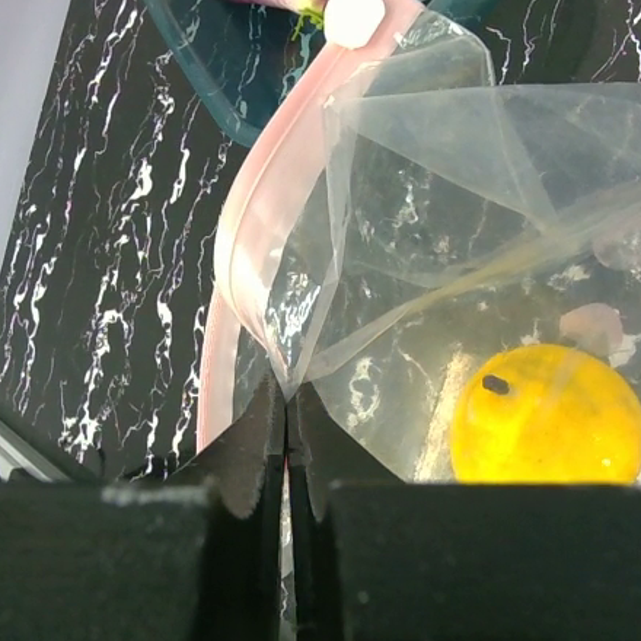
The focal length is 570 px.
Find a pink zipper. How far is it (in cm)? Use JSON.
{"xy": [245, 232], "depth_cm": 15.2}
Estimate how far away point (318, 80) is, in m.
0.153
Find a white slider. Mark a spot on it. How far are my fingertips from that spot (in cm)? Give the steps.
Where the fingertips would meet: pixel (285, 383), depth: about 14.9 cm
White slider: pixel (356, 15), depth: about 14.8 cm
Ahead = object depth - fingertip depth = 14.8 - 14.9 = -0.1 cm
Right of the fingertips: about 1.8 cm
Down from the fingertips: about -9.6 cm
Distance = sqrt(ahead^2 + right^2 + down^2) = sqrt((-0.1)^2 + 1.8^2 + (-9.6)^2) = 9.8 cm
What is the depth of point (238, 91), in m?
0.502
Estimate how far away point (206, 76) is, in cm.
41.6
